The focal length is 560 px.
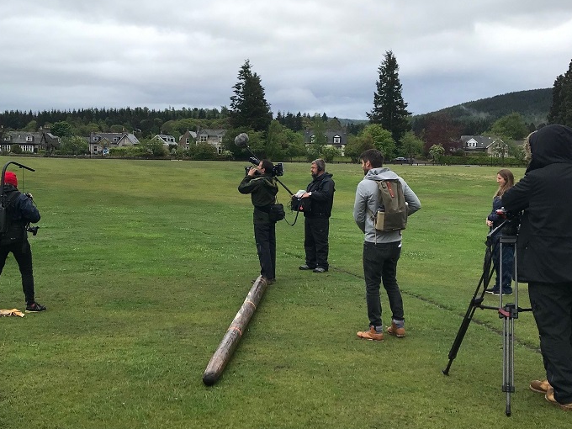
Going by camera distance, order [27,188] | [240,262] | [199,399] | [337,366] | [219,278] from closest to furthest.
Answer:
[199,399] < [337,366] < [219,278] < [240,262] < [27,188]

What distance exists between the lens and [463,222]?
2588 centimetres

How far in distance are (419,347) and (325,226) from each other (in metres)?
5.64

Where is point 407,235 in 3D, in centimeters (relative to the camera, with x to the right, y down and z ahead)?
(431, 73, 2059)

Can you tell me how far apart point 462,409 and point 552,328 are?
1211mm

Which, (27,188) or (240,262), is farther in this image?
(27,188)

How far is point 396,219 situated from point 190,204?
2344 centimetres

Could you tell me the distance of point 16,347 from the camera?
7064 millimetres

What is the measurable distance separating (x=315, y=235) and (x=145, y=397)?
308 inches

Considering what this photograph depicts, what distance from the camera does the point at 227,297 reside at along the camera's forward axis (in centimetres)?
1030

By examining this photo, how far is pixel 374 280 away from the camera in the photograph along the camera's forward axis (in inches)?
309

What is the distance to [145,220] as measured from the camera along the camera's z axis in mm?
22569

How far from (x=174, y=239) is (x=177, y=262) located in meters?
3.98

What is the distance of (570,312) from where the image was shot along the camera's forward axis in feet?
19.5

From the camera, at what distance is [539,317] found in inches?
234

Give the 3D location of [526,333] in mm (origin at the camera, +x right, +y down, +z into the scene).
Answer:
(3491, 1729, 8567)

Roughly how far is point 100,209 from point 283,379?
2164 centimetres

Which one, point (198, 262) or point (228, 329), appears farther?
point (198, 262)

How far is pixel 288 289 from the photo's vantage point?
11.0m

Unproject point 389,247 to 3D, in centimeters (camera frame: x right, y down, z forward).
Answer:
(139, 45, 785)

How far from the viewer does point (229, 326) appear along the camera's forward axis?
8.11m

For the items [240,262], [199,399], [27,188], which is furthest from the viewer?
[27,188]

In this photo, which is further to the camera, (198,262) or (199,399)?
(198,262)
